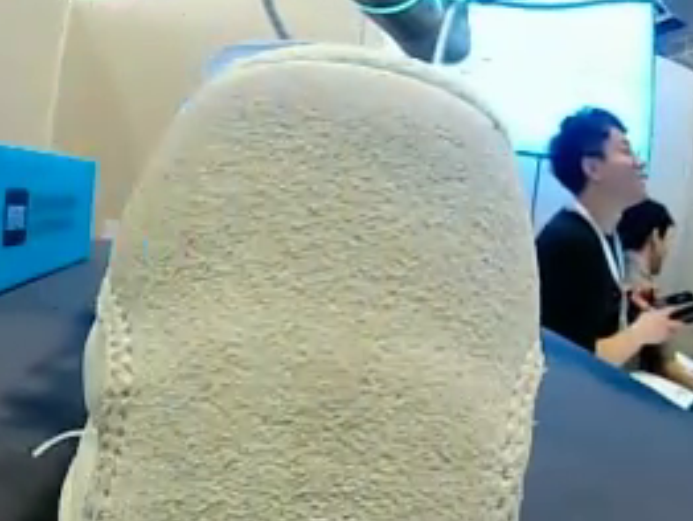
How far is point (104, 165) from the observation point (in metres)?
2.510

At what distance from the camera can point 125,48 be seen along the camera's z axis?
8.076ft

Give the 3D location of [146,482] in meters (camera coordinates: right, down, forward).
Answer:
(-0.026, 0.029, 0.066)

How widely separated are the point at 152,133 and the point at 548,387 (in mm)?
2411

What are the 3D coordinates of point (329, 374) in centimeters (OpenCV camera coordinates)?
(-0.2, 1.5, 7.2)

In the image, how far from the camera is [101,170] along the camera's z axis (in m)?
2.510

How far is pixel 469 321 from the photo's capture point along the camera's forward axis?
0.078 meters

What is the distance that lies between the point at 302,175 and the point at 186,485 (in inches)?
1.79

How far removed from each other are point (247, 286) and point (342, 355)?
16 mm

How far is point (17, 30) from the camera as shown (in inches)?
89.15

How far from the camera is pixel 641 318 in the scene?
4.448 feet

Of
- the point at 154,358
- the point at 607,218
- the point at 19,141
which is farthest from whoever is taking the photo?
the point at 19,141

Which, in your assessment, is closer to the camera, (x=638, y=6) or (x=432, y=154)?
(x=432, y=154)

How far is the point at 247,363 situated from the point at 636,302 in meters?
1.633

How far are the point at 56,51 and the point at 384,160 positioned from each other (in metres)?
3.008

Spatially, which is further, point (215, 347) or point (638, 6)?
point (638, 6)

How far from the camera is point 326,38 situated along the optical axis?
2365mm

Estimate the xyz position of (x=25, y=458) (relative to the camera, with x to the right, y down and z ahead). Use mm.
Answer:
(-125, 74, 182)

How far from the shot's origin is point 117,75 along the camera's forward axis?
2.472 meters

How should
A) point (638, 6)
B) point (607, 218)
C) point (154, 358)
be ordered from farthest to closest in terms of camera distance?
point (638, 6) > point (607, 218) > point (154, 358)

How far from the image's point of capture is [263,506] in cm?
6.5

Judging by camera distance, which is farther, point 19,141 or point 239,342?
point 19,141

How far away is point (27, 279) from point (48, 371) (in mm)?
285
